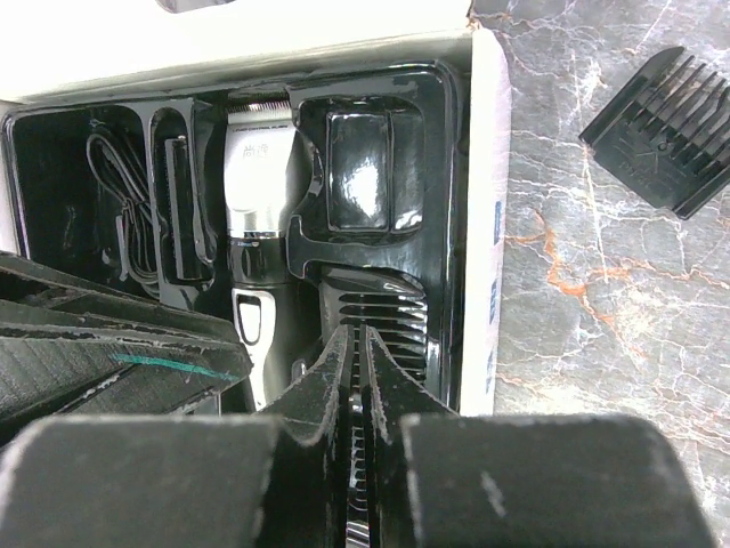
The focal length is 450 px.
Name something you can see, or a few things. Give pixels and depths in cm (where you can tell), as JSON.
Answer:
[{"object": "box", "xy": [485, 228], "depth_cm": 14.0}, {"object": "black tray", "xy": [451, 126], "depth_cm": 14.0}, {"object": "loose guard", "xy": [667, 131], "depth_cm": 15.6}, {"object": "cord", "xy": [131, 218]}]

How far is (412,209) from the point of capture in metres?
0.167

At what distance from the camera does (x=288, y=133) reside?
18.6 centimetres

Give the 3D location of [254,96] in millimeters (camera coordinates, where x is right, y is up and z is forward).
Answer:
(-46, 77, 191)

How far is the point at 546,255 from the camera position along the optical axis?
0.189m

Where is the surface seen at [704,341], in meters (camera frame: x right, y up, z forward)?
(0.133, -0.026, 0.171)

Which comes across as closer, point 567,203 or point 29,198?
point 567,203

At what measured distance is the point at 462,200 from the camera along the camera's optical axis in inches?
5.67

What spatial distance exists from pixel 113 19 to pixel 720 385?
278 mm

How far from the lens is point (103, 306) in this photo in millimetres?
141

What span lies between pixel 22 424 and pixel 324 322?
0.103 meters

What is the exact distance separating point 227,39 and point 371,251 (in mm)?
93

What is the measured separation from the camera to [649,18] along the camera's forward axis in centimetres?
16.0

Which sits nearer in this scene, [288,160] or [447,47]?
[447,47]

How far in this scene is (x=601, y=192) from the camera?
177 millimetres

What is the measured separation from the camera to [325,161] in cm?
18.3

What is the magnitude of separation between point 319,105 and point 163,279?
0.378 feet

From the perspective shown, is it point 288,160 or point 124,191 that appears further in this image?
point 124,191
